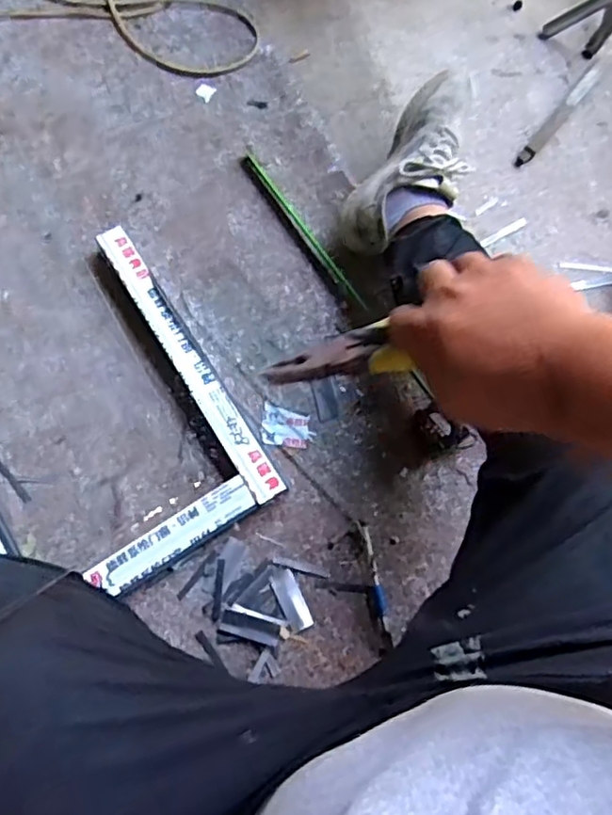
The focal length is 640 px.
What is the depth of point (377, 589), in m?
0.838
